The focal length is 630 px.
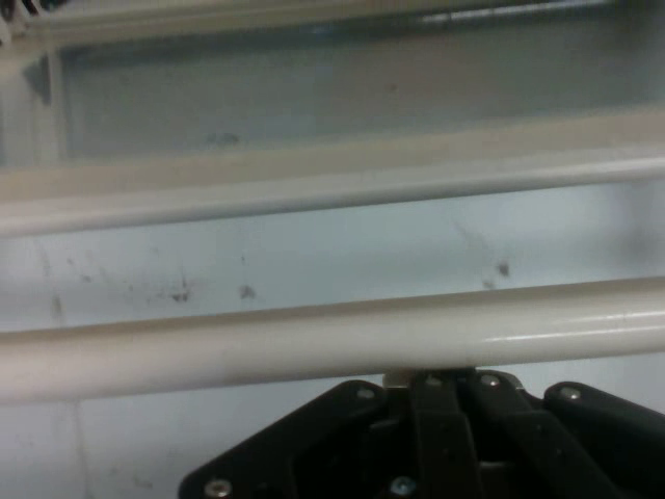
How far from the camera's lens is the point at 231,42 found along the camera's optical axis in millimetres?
375

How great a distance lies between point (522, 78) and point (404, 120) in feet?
0.236

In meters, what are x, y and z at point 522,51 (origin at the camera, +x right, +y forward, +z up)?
(0.110, 0.369, 0.115)

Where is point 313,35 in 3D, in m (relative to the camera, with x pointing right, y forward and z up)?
(-0.012, 0.373, 0.126)

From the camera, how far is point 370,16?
1.200 feet

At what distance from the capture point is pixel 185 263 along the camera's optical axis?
34.5cm

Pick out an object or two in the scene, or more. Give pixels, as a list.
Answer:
- handle bar (313, 347)

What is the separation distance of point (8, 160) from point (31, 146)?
1.5cm

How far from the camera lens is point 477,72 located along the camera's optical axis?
370 mm

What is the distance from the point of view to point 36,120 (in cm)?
36.8

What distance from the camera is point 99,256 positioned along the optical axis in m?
0.346

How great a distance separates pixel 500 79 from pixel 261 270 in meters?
0.177

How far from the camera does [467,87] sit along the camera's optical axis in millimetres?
368

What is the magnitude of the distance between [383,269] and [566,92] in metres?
0.149

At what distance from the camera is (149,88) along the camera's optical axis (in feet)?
1.233
